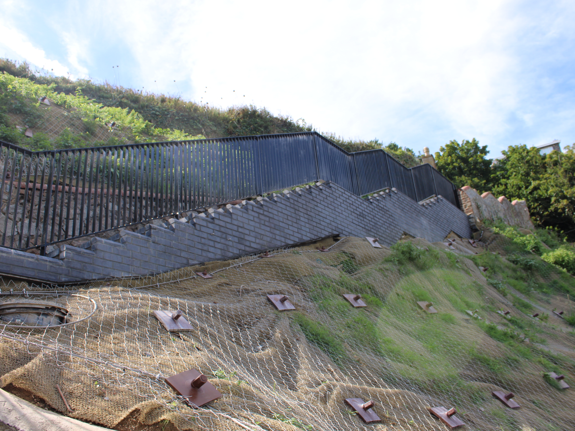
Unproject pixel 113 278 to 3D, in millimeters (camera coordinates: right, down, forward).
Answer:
(-2074, 751, 4434)

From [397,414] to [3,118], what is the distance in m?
8.90

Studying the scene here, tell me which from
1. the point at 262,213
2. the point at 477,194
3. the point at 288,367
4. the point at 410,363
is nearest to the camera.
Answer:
the point at 288,367

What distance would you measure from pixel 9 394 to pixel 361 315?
3.57 metres

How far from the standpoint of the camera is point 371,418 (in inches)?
109

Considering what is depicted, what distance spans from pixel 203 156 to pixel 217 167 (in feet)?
0.96

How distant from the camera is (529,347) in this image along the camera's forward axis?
552 cm

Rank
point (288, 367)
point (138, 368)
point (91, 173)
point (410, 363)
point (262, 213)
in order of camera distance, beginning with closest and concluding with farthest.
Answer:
1. point (138, 368)
2. point (288, 367)
3. point (410, 363)
4. point (91, 173)
5. point (262, 213)

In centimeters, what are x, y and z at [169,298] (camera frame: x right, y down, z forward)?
(-119, 84, 378)

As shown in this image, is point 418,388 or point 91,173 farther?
point 91,173

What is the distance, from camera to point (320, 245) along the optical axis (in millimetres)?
7230

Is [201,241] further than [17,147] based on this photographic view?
Yes

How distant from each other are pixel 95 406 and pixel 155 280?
2.75 meters

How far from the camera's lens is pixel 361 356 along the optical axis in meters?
3.77

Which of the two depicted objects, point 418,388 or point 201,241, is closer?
point 418,388

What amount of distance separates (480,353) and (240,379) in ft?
11.3

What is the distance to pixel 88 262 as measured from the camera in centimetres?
426

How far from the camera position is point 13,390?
2006mm

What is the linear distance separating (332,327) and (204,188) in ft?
10.1

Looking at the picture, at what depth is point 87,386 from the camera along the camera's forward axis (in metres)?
2.11

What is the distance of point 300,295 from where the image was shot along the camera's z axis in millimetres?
4746

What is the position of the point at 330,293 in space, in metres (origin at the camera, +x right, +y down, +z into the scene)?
(0.57, 1.03, 4.97)

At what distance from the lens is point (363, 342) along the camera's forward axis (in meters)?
4.07
